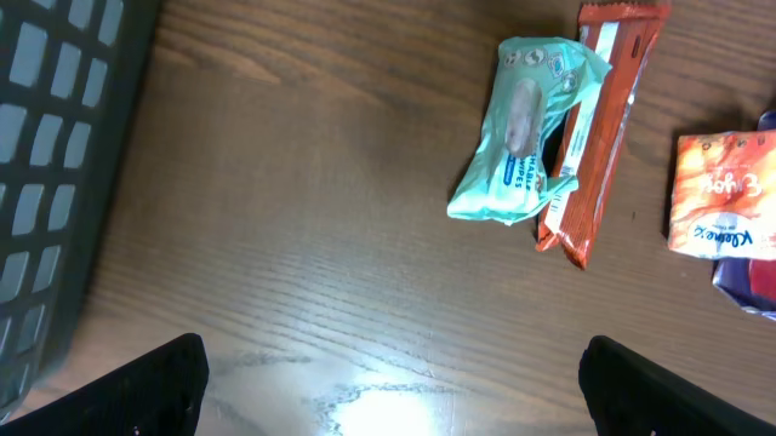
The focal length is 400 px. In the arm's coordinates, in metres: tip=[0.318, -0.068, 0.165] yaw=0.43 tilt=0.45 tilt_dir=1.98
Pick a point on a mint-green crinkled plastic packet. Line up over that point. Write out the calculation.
Mint-green crinkled plastic packet: pixel (553, 72)
Where the gripper would land: (386, 266)
Gap right in the picture ~ 0.093 m
Gap up in the picture ~ 0.117 m
Picture right, in the arm's axes = (cos(yaw), sin(yaw)) = (cos(0.43), sin(0.43)) = (0.909, 0.417)
Picture up, in the arm's axes = (-sin(yaw), cos(yaw)) = (-0.417, 0.909)
Move = gap right * picture right + gap up * picture up = 0.093 * (0.909, 0.417) + 0.117 * (-0.417, 0.909) = (0.036, 0.145) m
Target = tip + move = (0.318, -0.068) + (0.036, 0.145) = (0.354, 0.077) m
Length of the move = sqrt(0.036**2 + 0.145**2) = 0.149 m
Lined up to begin with (within 0.02 m)? 0.149 >= 0.02, so no
